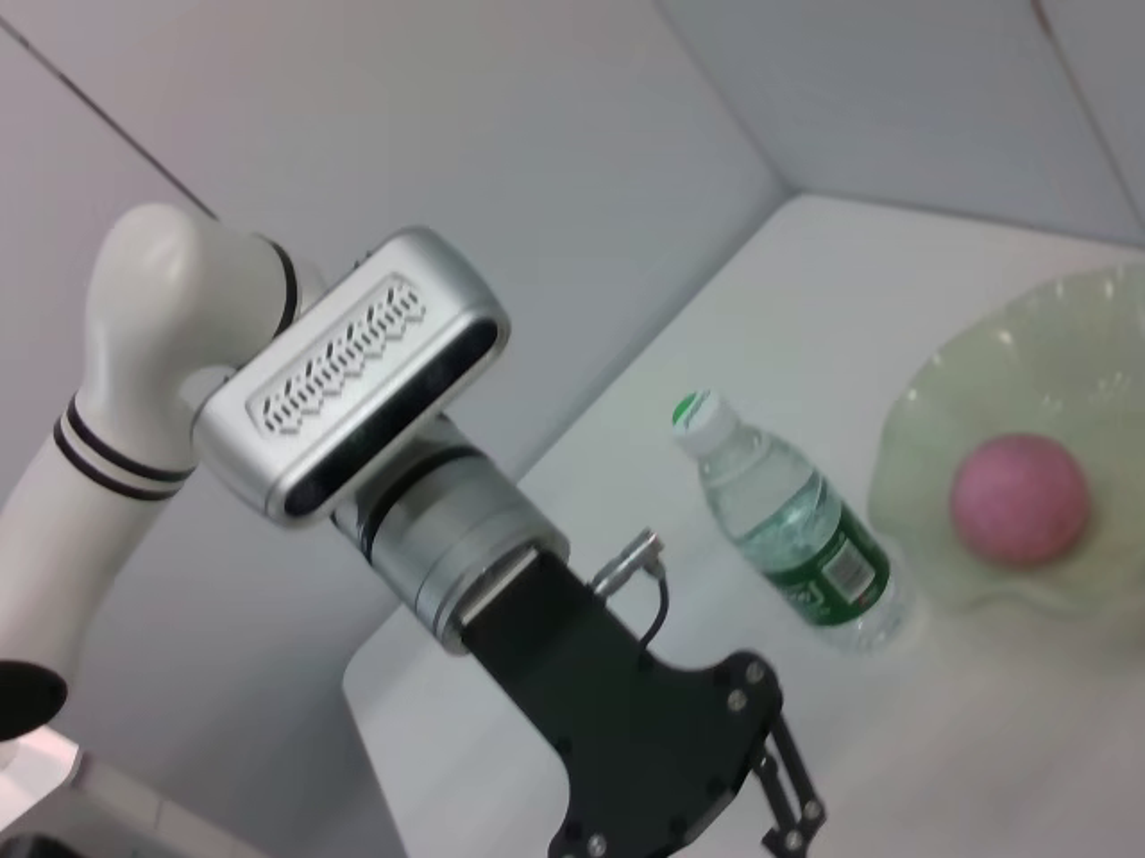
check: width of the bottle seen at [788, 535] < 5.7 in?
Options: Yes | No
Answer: Yes
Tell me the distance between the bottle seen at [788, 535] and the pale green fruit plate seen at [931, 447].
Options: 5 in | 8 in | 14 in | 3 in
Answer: 5 in
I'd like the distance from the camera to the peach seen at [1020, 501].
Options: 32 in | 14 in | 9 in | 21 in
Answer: 21 in
